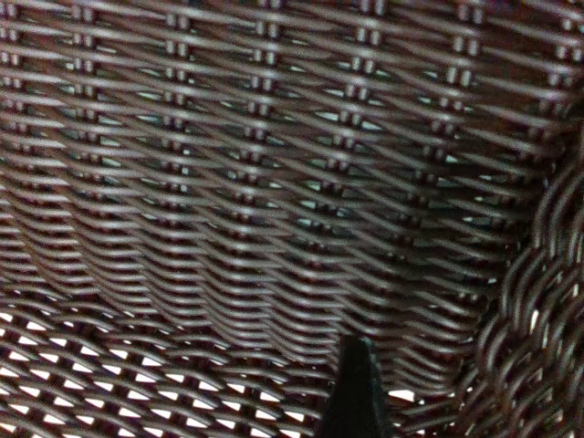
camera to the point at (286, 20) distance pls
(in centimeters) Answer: 14.9
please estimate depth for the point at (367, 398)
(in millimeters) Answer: 97
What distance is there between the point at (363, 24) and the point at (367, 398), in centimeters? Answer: 9.5
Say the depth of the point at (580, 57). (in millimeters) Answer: 135
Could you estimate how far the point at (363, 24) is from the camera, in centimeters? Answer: 14.4
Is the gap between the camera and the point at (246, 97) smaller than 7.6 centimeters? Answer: no
